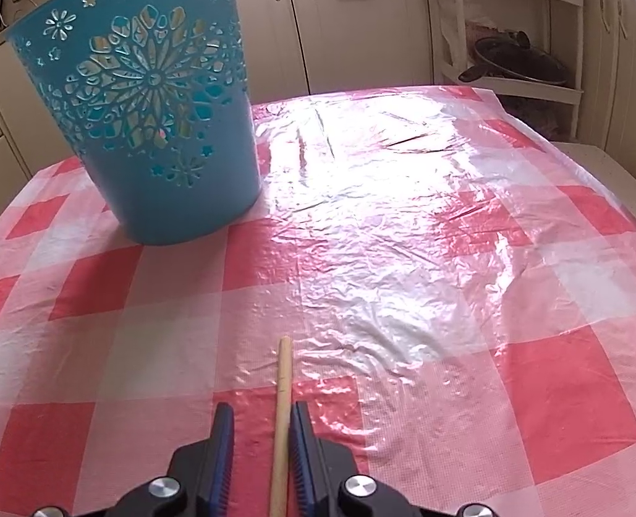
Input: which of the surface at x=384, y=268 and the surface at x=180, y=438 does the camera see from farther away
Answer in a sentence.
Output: Of the surface at x=384, y=268 and the surface at x=180, y=438, the camera is farther from the surface at x=384, y=268.
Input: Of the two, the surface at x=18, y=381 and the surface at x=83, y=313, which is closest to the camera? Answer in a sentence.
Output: Comparing the surface at x=18, y=381 with the surface at x=83, y=313, the nearer to the camera is the surface at x=18, y=381.
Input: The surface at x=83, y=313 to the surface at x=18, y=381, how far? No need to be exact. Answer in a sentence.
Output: The surface at x=83, y=313 and the surface at x=18, y=381 are 5cm apart.
